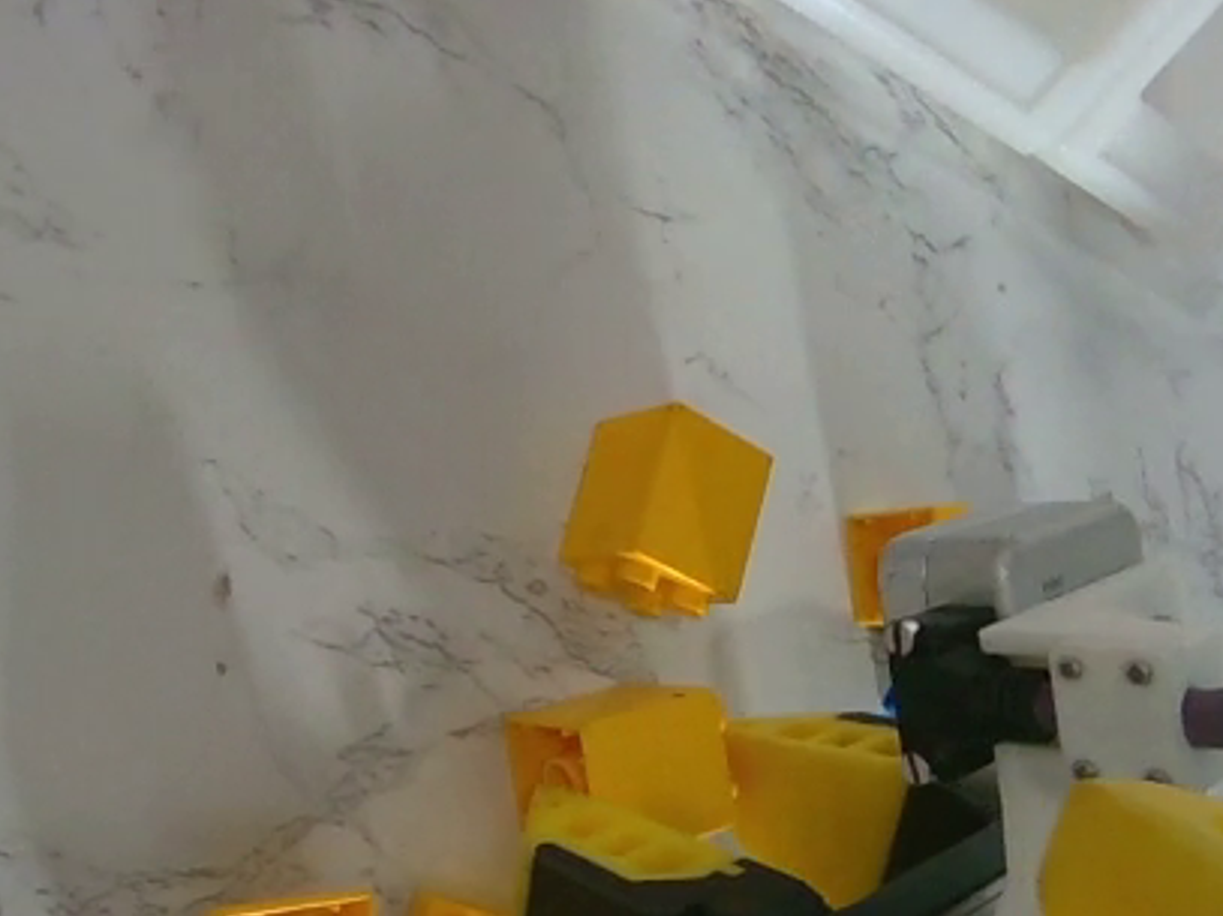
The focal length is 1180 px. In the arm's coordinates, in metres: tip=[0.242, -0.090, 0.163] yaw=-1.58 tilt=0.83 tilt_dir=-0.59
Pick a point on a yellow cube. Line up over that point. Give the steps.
Yellow cube: at (668, 500)
Where the gripper would land: (45, 714)
Error right in the image ~ 0.128 m
Error up in the image ~ 0.048 m
Image right, in the arm's axes = (cos(yaw), sin(yaw)) = (cos(-1.58), sin(-1.58)) = (-0.009, -1.000)
Image up, in the arm's axes = (-sin(yaw), cos(yaw)) = (1.000, -0.009)
Move = error right * image right + error up * image up = 0.128 * (-0.009, -1.000) + 0.048 * (1.000, -0.009) = (0.047, -0.128) m
New position = tip + move = (0.242, -0.090) + (0.047, -0.128) = (0.289, -0.218) m
Length of the move = sqrt(0.047**2 + (-0.128)**2) = 0.136 m
Lined up already (within 0.02 m)? 0.136 >= 0.02, so no
